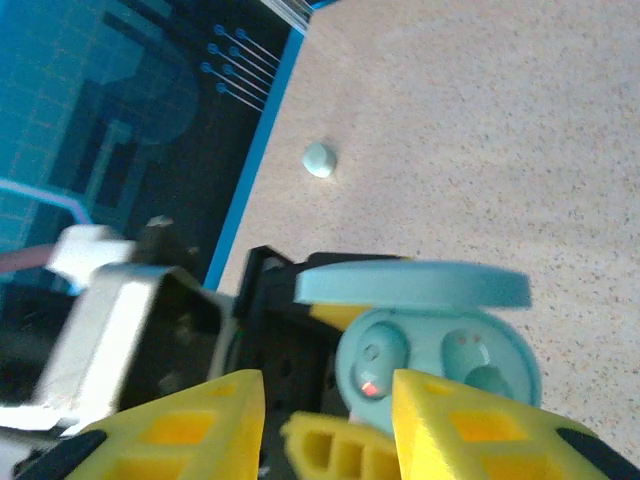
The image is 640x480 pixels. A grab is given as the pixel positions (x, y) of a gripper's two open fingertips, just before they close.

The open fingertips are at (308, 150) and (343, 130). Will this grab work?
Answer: No

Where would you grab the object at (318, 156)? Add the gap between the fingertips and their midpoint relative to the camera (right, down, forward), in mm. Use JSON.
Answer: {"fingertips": [[313, 181], [334, 143]], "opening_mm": 65, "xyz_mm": [3, -122, 586]}

